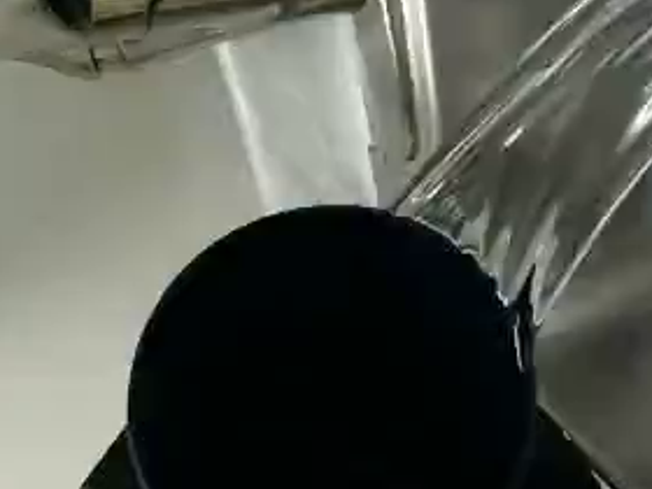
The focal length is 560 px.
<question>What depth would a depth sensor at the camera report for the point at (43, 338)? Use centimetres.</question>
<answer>Looking through the camera, the point at (43, 338) is about 48.0 cm away.</answer>
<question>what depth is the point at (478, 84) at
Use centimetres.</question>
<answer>The estimated depth of the point at (478, 84) from the camera is 35.1 cm.</answer>
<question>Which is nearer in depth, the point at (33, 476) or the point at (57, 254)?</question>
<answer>Between the point at (33, 476) and the point at (57, 254), the one that comes first in depth is the point at (57, 254).</answer>
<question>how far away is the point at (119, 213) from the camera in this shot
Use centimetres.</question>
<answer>The point at (119, 213) has a depth from the camera of 46.3 cm.</answer>
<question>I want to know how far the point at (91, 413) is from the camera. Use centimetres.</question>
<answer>Relative to the camera, the point at (91, 413) sits at a depth of 52.4 cm.</answer>
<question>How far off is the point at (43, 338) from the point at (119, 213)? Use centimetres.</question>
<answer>A straight line from the point at (119, 213) to the point at (43, 338) would be 13.2 cm long.</answer>
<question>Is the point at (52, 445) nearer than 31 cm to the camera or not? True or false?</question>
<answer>False.</answer>
